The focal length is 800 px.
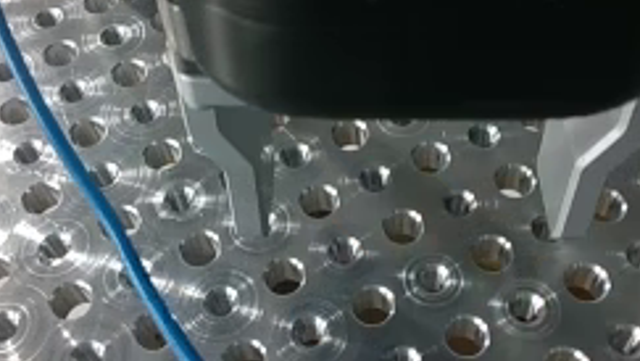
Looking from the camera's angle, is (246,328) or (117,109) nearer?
(246,328)

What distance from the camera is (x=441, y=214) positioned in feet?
0.582

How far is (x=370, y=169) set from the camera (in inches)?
7.31

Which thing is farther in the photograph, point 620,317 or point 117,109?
point 117,109

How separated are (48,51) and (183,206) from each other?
0.064 m

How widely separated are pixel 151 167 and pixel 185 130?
0.012 meters

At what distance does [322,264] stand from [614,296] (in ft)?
0.201

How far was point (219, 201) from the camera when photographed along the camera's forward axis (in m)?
0.183

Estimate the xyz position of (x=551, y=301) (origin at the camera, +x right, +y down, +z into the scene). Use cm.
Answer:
(4.8, 2.5, 16.4)

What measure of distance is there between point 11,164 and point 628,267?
14.2cm

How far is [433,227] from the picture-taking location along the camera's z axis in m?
0.176

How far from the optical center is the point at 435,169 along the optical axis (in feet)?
0.618

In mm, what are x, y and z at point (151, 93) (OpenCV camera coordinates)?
(-42, -22, 203)

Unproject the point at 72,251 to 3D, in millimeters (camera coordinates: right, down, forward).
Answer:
(-54, 16, 179)

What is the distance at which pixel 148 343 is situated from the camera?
0.550 feet

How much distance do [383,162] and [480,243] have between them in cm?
3.0

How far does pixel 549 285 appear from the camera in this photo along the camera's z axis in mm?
166

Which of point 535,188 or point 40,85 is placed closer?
point 535,188

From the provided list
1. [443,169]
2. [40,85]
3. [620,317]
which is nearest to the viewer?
[620,317]

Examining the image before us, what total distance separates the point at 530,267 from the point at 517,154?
3.0 centimetres

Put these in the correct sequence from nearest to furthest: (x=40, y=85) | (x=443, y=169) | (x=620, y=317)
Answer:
(x=620, y=317) → (x=443, y=169) → (x=40, y=85)

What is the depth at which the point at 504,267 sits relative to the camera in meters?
0.169

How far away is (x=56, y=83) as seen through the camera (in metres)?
0.207
